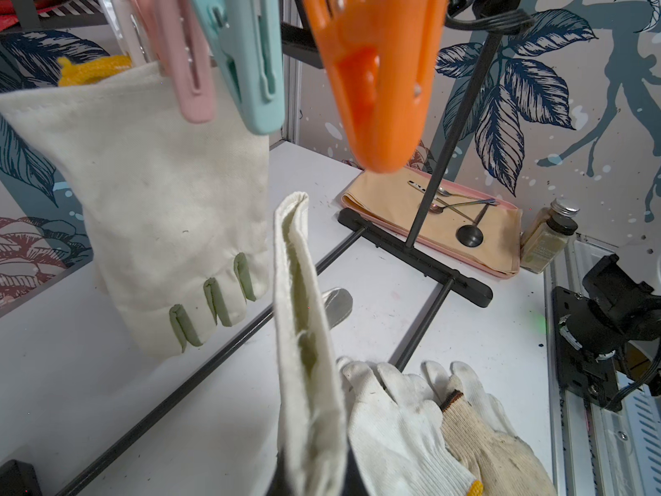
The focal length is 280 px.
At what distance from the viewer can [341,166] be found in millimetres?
783

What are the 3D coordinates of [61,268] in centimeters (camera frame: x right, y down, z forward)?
(-46.9, 3.3, 45.3)

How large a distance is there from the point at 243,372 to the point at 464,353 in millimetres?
324

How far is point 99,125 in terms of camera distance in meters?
0.117

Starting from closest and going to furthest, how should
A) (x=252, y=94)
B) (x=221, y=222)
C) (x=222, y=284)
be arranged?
(x=252, y=94)
(x=221, y=222)
(x=222, y=284)

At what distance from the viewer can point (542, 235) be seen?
1.773 feet

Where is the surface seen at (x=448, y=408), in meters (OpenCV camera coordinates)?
(0.137, 0.175, 0.339)

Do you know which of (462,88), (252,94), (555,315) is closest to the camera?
(252,94)

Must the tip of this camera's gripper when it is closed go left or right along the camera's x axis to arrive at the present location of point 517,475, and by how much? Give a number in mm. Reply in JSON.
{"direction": "right", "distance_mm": 190}

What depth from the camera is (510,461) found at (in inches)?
11.88

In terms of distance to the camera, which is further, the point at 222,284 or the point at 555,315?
the point at 555,315

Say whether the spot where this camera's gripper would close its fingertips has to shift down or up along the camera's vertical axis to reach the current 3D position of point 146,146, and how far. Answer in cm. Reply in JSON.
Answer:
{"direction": "up", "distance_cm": 9.8}

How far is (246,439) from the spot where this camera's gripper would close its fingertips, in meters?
0.287

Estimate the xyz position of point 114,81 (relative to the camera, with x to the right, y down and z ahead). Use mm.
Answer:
(-93, -67, 112)

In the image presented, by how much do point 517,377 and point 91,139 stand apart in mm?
530

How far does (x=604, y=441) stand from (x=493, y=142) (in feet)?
1.784

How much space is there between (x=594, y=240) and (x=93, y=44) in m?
1.045

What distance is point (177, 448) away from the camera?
302mm

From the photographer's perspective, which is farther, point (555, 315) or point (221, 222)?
point (555, 315)

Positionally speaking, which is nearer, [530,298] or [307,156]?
[530,298]

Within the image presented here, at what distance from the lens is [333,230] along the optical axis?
1.938 ft

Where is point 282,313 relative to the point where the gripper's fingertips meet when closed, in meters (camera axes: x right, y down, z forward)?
(-0.008, -0.030, -0.012)

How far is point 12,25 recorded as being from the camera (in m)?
0.215

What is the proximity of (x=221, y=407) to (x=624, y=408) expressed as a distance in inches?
21.12

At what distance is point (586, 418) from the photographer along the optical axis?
39.8 cm

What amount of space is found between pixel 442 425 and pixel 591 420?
0.229m

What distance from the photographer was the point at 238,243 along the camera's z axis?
24.1 centimetres
